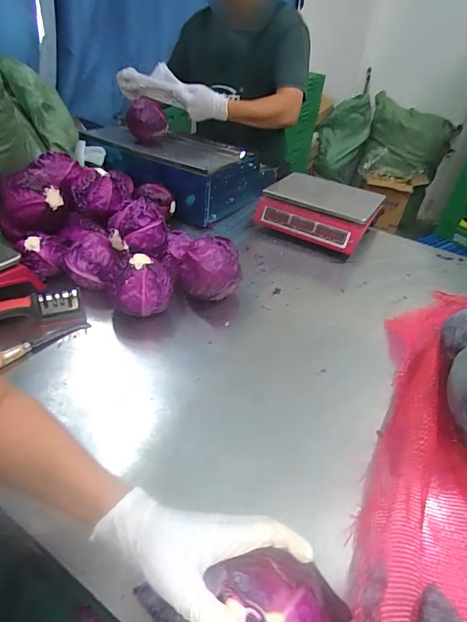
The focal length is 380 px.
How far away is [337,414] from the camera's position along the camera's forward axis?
59.9cm

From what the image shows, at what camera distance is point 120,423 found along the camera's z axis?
1.813 ft

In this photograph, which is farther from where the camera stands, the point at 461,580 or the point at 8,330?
the point at 8,330

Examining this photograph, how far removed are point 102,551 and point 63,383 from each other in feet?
0.885

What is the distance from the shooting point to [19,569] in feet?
1.307

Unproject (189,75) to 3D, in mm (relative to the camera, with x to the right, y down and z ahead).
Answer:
(-154, -825, 1326)

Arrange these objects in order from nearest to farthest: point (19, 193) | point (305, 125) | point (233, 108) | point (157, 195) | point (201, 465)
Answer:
1. point (201, 465)
2. point (19, 193)
3. point (157, 195)
4. point (233, 108)
5. point (305, 125)

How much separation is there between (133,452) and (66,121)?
0.879 m

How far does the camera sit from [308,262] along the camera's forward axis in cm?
99.0

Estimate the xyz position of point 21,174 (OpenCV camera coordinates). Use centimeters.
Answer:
(-40.7, -26.3, 72.8)

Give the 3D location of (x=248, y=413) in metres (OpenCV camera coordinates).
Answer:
(0.024, 0.159, 0.589)

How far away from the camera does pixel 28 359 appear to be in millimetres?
638

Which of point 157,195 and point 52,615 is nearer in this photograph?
point 52,615

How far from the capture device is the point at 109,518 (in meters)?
0.309

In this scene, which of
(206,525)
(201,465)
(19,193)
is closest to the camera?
(206,525)

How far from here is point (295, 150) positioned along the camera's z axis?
8.645 feet

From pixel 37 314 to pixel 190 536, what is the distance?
51.5 centimetres

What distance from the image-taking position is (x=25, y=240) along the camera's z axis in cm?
73.1

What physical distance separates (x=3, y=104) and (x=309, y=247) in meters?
0.723

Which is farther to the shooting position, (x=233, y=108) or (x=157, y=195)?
(x=233, y=108)

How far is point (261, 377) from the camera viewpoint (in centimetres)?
64.5

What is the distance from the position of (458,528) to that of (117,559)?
40.1cm

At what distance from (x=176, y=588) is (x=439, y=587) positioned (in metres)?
0.310
